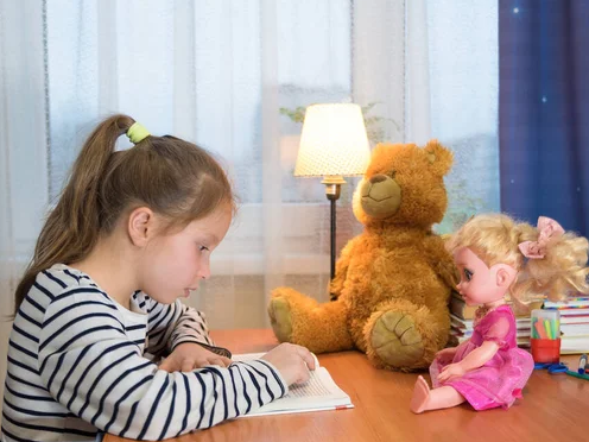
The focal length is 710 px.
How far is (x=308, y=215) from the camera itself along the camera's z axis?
1.83m

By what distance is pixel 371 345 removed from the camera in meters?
1.22

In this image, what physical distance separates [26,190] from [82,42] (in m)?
0.39

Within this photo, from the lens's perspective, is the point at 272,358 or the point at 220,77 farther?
the point at 220,77

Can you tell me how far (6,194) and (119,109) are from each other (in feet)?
1.13

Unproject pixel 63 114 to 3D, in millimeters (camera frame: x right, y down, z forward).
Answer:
(-576, -265, 1781)

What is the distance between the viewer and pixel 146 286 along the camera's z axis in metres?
1.06

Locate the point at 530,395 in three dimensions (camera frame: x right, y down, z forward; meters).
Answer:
(0.35, 0.26, 1.06)

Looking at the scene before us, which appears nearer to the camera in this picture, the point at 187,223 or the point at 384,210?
the point at 187,223

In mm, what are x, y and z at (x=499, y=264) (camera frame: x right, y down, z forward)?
(315, 67, 1085)

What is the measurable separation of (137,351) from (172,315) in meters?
0.41

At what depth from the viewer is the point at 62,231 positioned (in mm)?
1056

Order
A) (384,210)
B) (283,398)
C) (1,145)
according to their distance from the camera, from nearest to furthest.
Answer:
(283,398) < (384,210) < (1,145)

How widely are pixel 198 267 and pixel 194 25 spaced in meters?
0.92

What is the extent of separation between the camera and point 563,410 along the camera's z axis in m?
0.99

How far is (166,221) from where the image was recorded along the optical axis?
1.01 meters

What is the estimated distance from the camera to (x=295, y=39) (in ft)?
5.87

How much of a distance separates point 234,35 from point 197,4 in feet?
0.39

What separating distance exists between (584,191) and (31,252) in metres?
1.40

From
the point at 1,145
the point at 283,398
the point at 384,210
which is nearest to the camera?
the point at 283,398

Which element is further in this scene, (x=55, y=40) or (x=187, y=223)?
(x=55, y=40)

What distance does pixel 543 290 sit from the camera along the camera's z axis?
3.70ft

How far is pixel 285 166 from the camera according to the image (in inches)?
71.0
